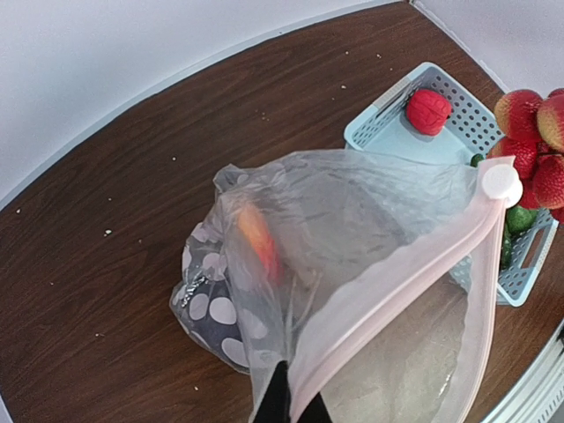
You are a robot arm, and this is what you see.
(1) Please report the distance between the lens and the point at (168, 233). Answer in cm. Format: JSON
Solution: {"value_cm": 35.9}
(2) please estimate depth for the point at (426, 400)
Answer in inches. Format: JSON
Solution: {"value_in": 11.9}
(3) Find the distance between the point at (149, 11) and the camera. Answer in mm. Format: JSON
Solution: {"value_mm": 310}
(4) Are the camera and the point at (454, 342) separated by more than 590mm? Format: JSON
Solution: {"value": false}
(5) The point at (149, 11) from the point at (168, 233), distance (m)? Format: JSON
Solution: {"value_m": 0.314}
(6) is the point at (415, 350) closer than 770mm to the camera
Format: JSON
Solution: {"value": true}
